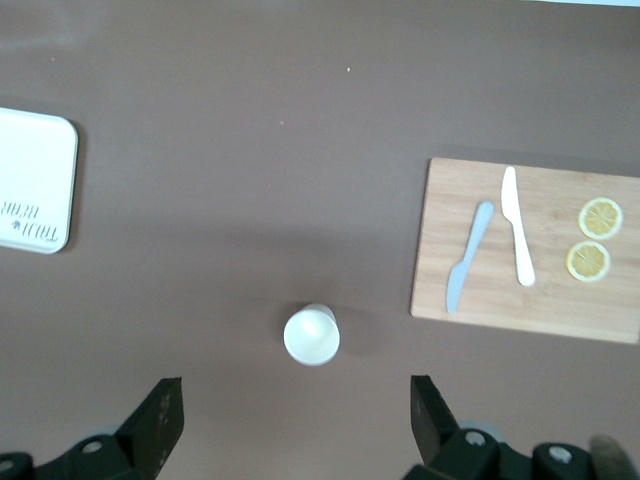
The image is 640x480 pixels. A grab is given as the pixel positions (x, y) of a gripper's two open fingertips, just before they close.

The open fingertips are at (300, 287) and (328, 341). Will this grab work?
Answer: No

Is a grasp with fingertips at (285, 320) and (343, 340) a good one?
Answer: Yes

